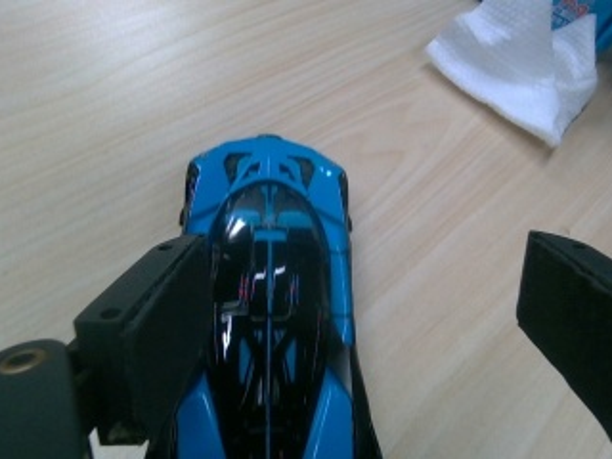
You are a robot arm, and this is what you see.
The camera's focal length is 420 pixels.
- Which sits in front relative to the camera, the point at (x=224, y=408) or the point at (x=48, y=345)?
- the point at (x=48, y=345)
- From the camera's point of view, which is nearer: the point at (x=433, y=301) or the point at (x=230, y=134)?
- the point at (x=433, y=301)
- hey which is further back, the point at (x=213, y=23) or the point at (x=496, y=371)
- the point at (x=213, y=23)
- Please give distance of the point at (x=213, y=23) from the point at (x=534, y=276).
- 9.2 inches
